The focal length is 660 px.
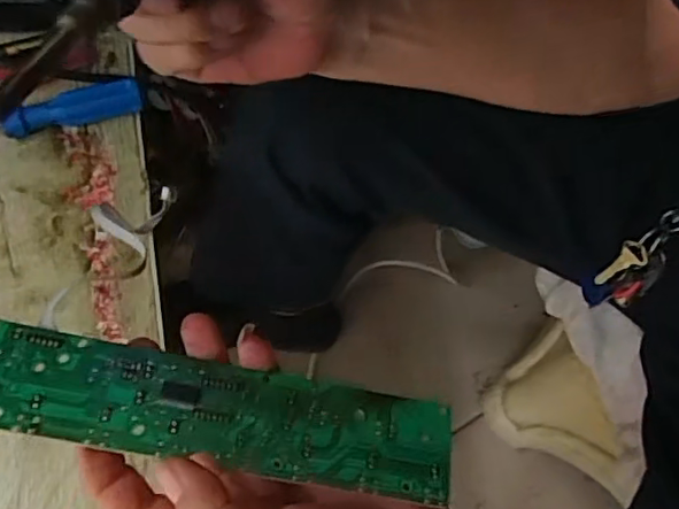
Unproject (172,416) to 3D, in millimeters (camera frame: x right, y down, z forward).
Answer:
(-70, 68, 284)

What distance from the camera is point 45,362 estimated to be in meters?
0.289

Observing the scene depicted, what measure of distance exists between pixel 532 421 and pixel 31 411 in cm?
65.2

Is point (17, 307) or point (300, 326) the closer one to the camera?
point (17, 307)

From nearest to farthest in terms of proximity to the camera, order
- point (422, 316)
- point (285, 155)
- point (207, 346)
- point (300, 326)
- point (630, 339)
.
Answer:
point (207, 346)
point (285, 155)
point (630, 339)
point (300, 326)
point (422, 316)

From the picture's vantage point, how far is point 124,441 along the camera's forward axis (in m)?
0.274

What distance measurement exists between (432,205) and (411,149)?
5.5 centimetres

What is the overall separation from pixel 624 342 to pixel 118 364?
0.468 metres

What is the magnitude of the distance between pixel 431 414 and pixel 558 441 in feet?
1.744

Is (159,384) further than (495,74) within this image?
No

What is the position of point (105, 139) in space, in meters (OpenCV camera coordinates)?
(-0.158, -0.078, 0.451)

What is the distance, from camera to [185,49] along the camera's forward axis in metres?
0.290

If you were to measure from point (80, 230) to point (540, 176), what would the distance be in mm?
331

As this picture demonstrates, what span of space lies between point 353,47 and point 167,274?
666 millimetres

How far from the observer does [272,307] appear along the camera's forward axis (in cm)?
80.1

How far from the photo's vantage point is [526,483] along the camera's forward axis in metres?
0.847

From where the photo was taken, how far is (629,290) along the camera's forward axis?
0.537m

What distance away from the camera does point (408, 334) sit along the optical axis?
916 mm

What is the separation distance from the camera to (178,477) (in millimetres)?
259

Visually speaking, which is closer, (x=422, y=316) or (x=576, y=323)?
(x=576, y=323)

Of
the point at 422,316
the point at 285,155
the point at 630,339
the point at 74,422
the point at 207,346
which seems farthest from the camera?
the point at 422,316

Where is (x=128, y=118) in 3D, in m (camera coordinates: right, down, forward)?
(-0.143, -0.092, 0.452)

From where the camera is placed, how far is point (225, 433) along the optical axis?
28.4cm
